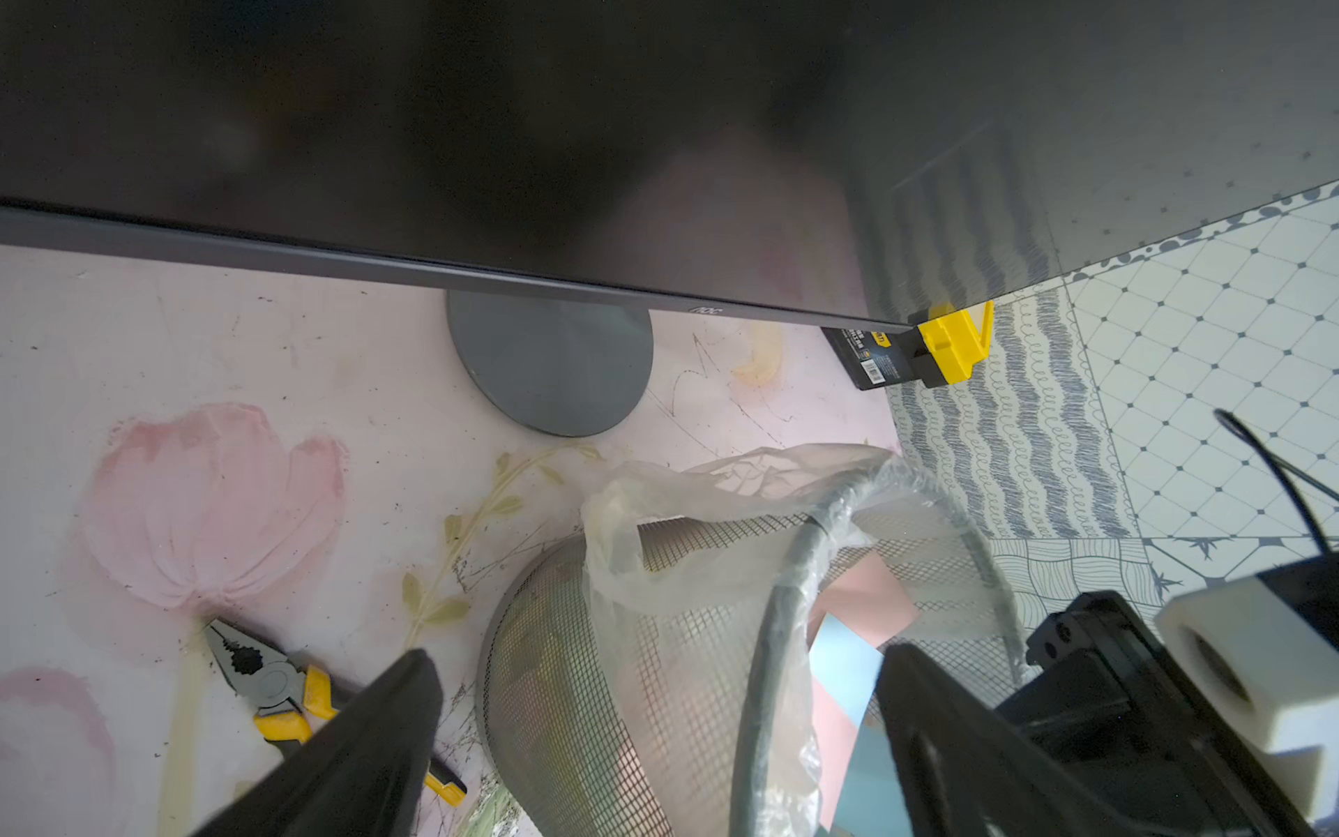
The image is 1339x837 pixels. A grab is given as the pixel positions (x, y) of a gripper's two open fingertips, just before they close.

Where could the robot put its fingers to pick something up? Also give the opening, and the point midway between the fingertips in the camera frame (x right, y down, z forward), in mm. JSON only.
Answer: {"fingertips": [[210, 714], [313, 635]], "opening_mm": 50, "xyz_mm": [-216, 135, 256]}

